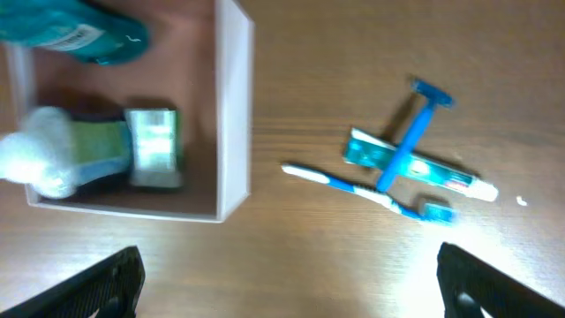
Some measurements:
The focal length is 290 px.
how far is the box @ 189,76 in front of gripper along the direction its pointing I'd say 26.1cm.
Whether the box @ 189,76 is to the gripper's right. No
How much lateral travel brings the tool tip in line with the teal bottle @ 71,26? 17.2cm to the left to line up with the teal bottle @ 71,26.
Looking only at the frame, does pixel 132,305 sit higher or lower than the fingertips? Pixel 132,305 is lower in the frame.
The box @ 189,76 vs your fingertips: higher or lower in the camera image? The box @ 189,76 is higher in the camera image.
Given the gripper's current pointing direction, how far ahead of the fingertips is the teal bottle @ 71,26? I'd say 18.3cm.
